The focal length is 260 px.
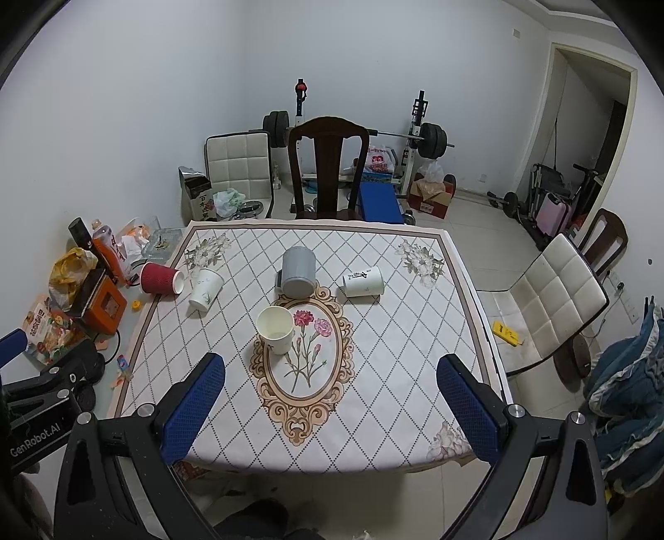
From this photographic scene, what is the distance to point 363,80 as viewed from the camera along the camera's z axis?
63.64 inches

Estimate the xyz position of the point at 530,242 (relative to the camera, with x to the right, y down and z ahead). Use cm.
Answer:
(212.9, -42.3, 208.6)

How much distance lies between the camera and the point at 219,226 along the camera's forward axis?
78.6cm

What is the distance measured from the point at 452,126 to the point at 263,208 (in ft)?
6.40

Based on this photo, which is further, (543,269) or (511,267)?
(511,267)

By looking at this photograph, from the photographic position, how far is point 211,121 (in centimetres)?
123.3

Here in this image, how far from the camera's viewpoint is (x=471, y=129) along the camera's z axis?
1.91 metres

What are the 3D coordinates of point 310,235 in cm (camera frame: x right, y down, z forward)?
(-6.0, -14.0, 76.6)

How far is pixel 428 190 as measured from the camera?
2007mm

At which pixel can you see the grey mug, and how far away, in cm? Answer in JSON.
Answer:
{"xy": [298, 272], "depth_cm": 56.0}

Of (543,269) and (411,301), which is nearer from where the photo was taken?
(411,301)

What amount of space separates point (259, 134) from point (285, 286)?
1.10 m

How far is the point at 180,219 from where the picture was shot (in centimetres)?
112.7

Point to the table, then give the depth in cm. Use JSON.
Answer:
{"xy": [374, 416], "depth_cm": 43.2}

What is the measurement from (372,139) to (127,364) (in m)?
2.41

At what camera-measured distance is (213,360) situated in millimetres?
103

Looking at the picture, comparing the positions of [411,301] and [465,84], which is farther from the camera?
[465,84]

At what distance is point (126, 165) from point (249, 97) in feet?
4.99

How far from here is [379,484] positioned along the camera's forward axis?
82.3 centimetres
